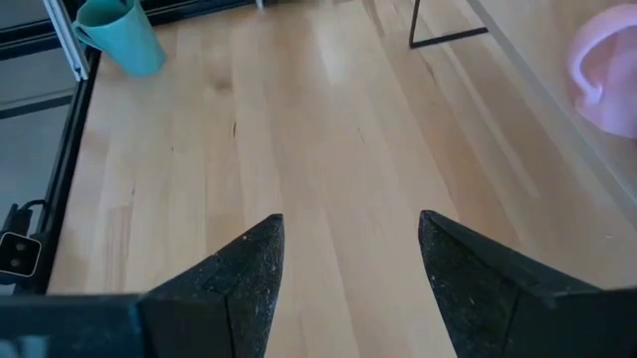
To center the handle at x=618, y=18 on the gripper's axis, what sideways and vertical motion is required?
13.7 cm to the right, then 7.4 cm up.
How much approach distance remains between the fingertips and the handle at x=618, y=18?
8.1 cm.
